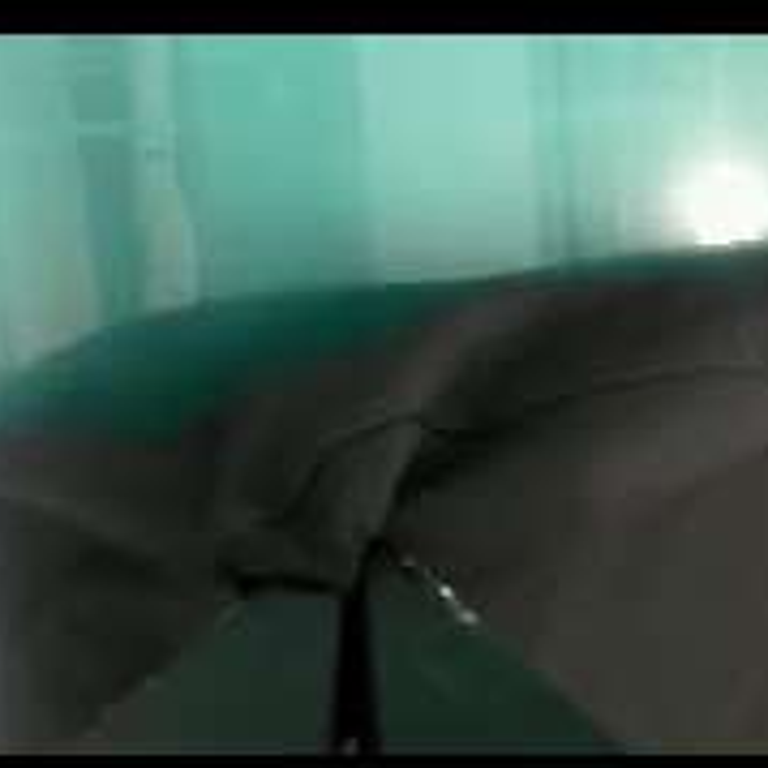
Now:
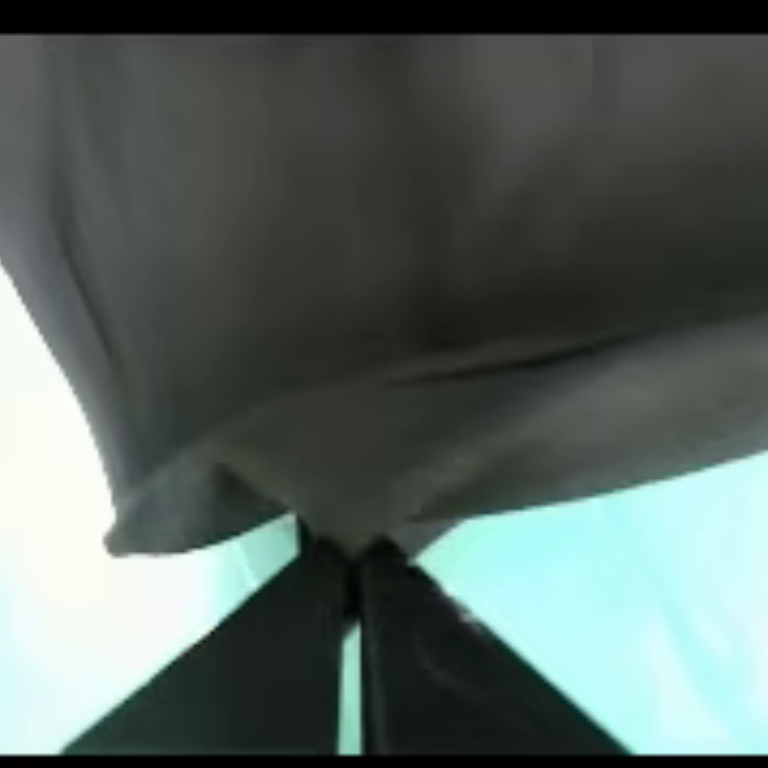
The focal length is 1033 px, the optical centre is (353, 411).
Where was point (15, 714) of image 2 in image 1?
out of view
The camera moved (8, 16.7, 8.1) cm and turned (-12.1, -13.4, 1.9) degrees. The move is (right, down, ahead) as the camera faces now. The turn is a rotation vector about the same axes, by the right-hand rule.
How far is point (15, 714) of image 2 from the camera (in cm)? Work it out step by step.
Match in image 1: out of view, so can't triangulate
Estimated depth ≈ 32.3 cm
